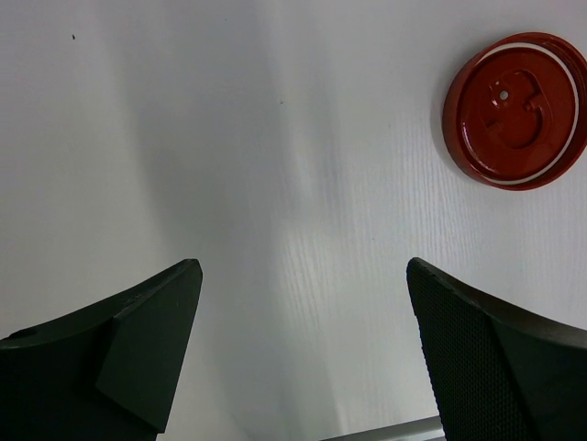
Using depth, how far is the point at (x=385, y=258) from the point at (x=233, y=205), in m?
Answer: 0.13 m
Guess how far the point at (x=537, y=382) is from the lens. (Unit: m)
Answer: 0.06 m
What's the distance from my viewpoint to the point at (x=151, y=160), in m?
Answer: 0.27 m
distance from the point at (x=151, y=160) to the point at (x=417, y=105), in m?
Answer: 0.21 m
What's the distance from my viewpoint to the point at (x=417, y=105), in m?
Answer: 0.28 m
